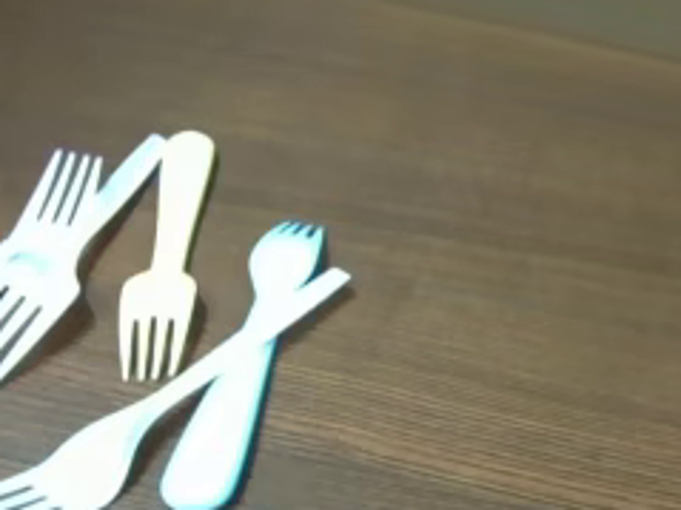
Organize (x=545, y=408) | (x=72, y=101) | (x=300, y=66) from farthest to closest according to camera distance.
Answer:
1. (x=300, y=66)
2. (x=72, y=101)
3. (x=545, y=408)

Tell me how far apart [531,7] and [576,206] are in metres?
0.212

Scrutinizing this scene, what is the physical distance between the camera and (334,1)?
61.9 centimetres

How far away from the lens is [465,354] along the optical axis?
13.89 inches

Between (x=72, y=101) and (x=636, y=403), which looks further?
(x=72, y=101)

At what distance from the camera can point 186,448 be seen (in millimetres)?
310

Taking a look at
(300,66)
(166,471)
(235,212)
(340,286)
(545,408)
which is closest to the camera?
(166,471)

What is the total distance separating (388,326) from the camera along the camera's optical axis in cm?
36.6

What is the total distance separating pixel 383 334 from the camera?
362mm

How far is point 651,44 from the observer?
0.583 metres

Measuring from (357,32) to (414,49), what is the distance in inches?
1.56

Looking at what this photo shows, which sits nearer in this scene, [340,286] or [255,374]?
[255,374]

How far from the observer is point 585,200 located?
0.443m

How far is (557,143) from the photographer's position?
0.486 metres

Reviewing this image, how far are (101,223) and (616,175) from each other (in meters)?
0.243

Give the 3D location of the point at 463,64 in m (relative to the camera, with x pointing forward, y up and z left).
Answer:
(0.556, 0.114, -0.074)

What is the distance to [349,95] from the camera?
1.703 ft

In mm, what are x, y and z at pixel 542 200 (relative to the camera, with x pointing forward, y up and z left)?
(442, 27, -98)

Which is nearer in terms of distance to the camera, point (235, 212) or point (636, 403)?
point (636, 403)

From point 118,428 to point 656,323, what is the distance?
0.209 m

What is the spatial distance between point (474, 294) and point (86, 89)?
9.55 inches

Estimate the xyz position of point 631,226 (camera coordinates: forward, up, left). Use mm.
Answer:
(425, 14, -138)

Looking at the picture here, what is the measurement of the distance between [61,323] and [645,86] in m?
0.361
